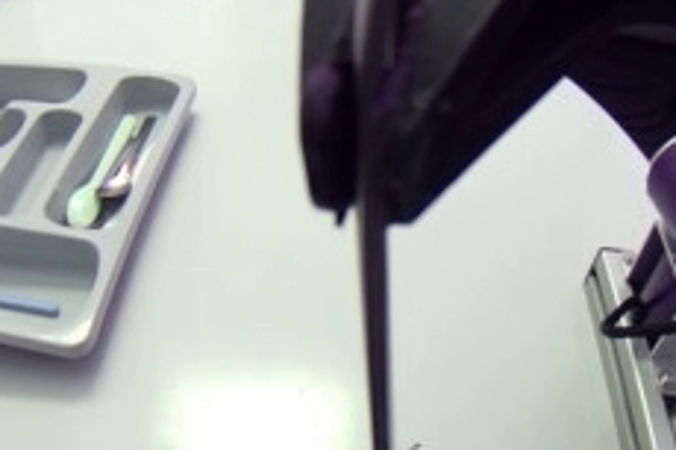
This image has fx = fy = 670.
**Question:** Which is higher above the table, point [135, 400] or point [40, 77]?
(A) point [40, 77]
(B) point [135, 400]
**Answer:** A

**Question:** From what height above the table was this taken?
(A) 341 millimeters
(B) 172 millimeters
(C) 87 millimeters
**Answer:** A

